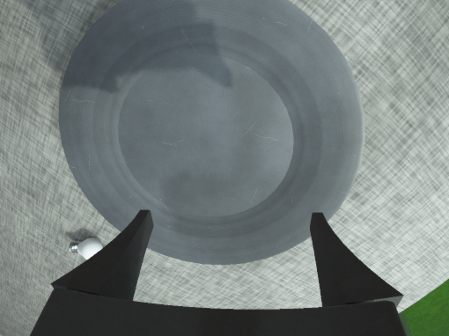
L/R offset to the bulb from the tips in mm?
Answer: left by 174 mm
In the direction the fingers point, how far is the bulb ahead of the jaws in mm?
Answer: 88 mm
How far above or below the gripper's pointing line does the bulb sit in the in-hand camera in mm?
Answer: down by 123 mm
